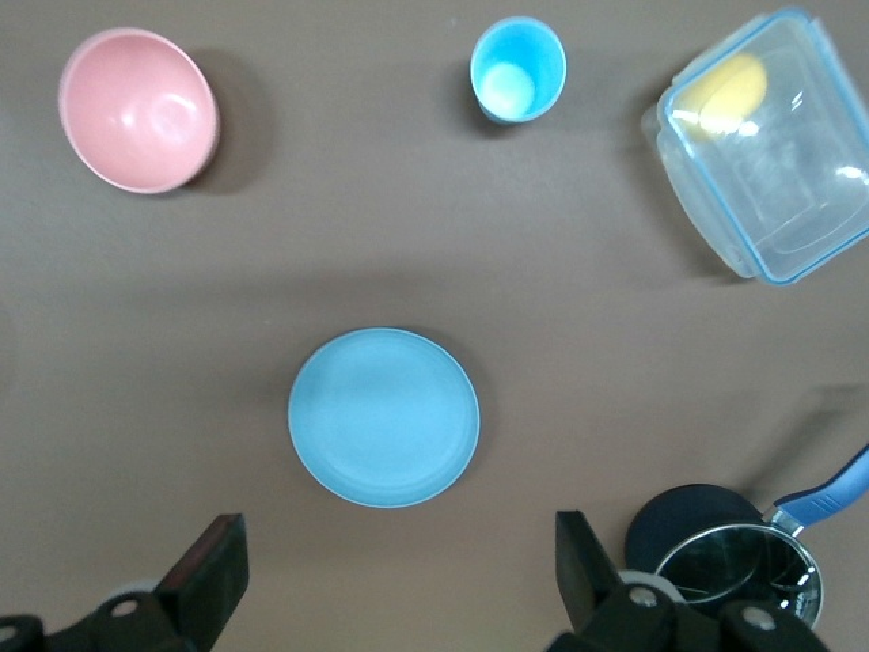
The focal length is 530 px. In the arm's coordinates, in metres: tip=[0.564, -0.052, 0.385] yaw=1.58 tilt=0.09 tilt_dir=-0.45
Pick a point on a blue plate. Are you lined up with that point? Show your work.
Blue plate: pixel (386, 419)
Going straight down, the gripper lands at: (439, 310)
Offset right in the picture ≈ -0.058 m
Offset up in the picture ≈ -0.117 m
Picture right, in the arm's axes = (cos(yaw), sin(yaw)) = (cos(1.58), sin(1.58)) = (-0.009, 1.000)
Picture up, in the arm's axes = (-sin(yaw), cos(yaw)) = (-1.000, -0.009)
Move = offset right × picture right + offset up × picture up = -0.058 × (-0.009, 1.000) + (-0.117) × (-1.000, -0.009) = (0.118, -0.057) m
Goal = tip + move = (0.564, -0.052) + (0.118, -0.057) = (0.682, -0.109) m
Length of the move = √(0.118² + (-0.057)²) = 0.131 m
Lined up (within 0.02 m)? 0.131 ≥ 0.02, so no
